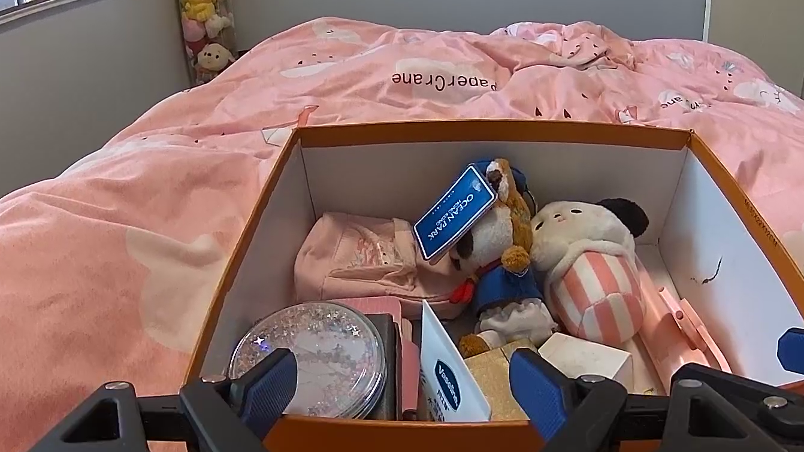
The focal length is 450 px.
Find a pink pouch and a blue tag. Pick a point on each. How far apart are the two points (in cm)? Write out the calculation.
Pink pouch: at (351, 256), depth ≈ 30.9 cm
Blue tag: at (468, 197), depth ≈ 27.9 cm
Difference across the image ≈ 8.6 cm
Depth difference = 30.9 - 27.9 = 3.0 cm
Distance = sqrt(difference across the image^2 + depth difference^2) = sqrt(8.6^2 + 3.0^2) = 9.1 cm
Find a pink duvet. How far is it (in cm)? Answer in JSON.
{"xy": [89, 275], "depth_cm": 20.4}
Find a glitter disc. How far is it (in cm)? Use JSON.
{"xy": [335, 345], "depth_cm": 18.4}
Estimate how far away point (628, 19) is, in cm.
173.2
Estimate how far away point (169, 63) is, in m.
1.781
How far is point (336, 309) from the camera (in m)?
0.202
